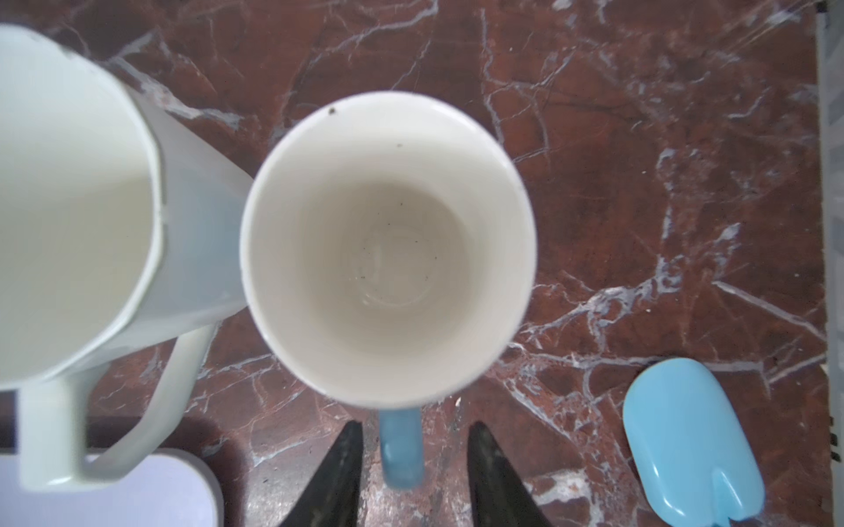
Operator: Are the gripper fingertips closer than 7 centimeters to the mug at <400, 280>? Yes or no?
Robot: No.
Operator: For alignment with the blue scoop, what lateral step should the arm take?
Robot: Right: 17.1 centimeters.
Operator: How far ahead of the fingertips is the blue scoop, measured along the gripper's pointing direction?
Robot: Roughly 4.7 centimeters.
Operator: What's the image-vertical offset of the blue scoop from the gripper's line in the wrist camera?
Robot: Down: 8.8 centimeters.
